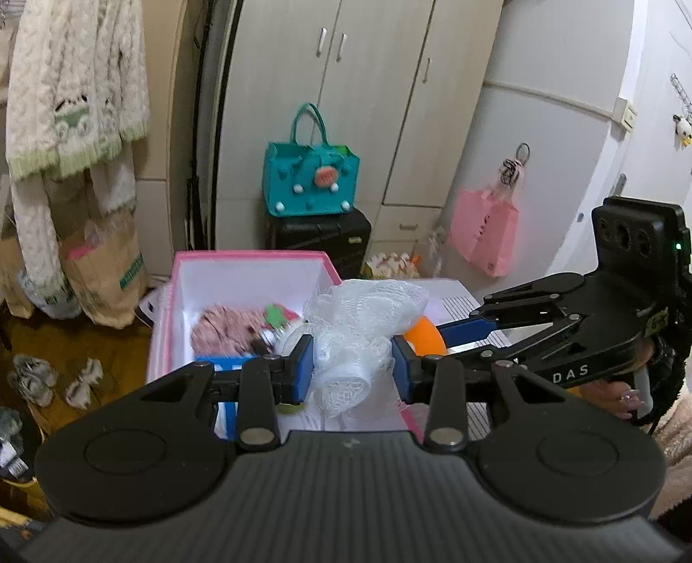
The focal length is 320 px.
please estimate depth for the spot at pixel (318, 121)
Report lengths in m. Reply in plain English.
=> The spot at pixel (318, 121) appears at a camera distance of 1.038 m.
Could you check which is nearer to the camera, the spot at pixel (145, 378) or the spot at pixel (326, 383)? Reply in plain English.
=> Measured from the camera, the closer of the spot at pixel (145, 378) and the spot at pixel (326, 383) is the spot at pixel (326, 383).
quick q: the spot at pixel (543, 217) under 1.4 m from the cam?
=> Yes
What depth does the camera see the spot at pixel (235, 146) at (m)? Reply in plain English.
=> The spot at pixel (235, 146) has a depth from the camera of 0.983 m.
